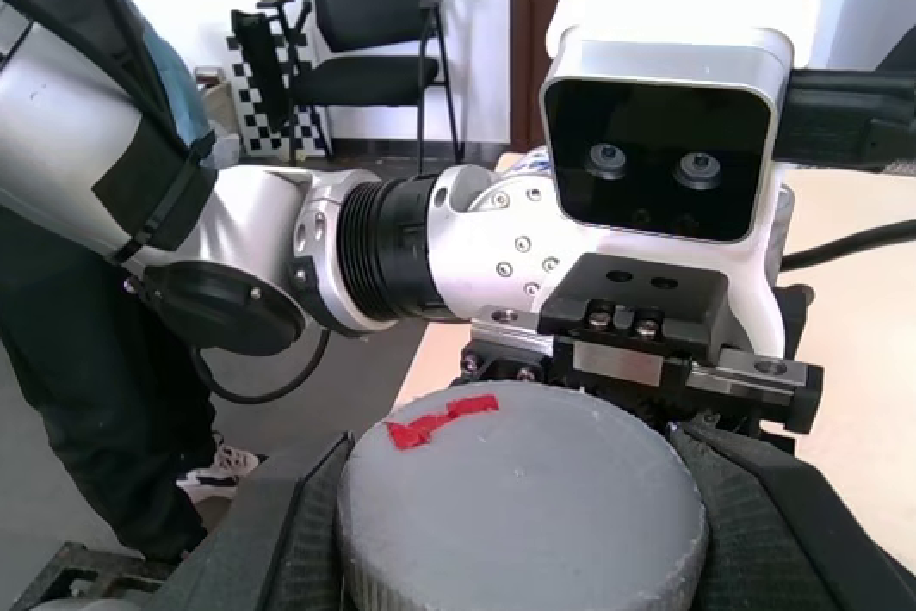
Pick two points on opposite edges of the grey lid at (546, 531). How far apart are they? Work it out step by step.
Physical span ≈ 4.4 cm
Endpoints: (341, 531), (705, 531)
Apparent span = 705 - 341 = 364 px
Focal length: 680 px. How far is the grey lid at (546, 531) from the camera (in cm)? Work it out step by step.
Distance = focal length · physical span / apparent span = 680 · 4.4 / 364 = 8.2 cm
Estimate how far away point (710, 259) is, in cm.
15.3
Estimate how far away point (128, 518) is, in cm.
94.8
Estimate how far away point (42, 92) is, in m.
0.22
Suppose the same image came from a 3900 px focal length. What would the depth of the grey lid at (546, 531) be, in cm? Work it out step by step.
Distance = focal length · physical span / apparent span = 3900 · 4.4 / 364 = 47.1 cm
